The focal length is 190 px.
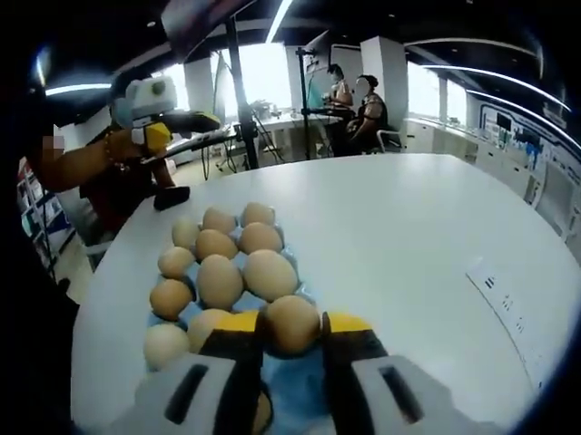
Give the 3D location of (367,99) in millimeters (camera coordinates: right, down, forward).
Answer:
(722, -1214, 1474)

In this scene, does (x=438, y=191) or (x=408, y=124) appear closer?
(x=438, y=191)

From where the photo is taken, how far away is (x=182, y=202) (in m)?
0.375

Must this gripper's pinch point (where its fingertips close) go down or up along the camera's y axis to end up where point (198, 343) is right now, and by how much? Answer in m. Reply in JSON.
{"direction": "down", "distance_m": 0.024}

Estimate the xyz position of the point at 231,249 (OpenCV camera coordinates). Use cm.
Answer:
(-5.9, 2.6, 17.8)

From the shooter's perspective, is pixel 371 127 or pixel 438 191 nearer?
pixel 438 191

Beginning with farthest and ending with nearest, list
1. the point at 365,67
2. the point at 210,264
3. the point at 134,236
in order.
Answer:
1. the point at 365,67
2. the point at 134,236
3. the point at 210,264

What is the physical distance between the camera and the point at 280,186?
38.3 centimetres

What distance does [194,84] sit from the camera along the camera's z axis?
287.3 centimetres

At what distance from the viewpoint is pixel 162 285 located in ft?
0.412

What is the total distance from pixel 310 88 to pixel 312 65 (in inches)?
9.47

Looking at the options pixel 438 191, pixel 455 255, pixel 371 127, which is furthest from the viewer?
pixel 371 127

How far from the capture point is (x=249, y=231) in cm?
18.5

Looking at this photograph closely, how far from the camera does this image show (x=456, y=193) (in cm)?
31.3

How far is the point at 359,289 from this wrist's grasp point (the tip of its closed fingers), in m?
0.070

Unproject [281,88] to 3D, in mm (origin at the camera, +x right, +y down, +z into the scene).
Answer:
(-241, -2865, 3307)

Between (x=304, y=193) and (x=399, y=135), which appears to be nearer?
(x=304, y=193)

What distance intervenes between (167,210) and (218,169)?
2.849 meters

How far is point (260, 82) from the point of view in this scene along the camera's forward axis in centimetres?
312.0

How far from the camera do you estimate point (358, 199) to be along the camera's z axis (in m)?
0.313

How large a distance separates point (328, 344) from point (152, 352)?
115 millimetres

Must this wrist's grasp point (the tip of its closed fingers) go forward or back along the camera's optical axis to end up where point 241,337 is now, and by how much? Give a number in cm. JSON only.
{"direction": "back", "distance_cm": 4.8}

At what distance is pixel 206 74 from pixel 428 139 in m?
4.365

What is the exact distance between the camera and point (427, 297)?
0.483 ft

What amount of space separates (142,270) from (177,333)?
0.176 m

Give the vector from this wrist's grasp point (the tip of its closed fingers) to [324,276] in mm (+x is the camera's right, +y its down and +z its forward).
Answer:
(21, 0, 62)

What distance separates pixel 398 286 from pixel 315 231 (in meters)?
0.128
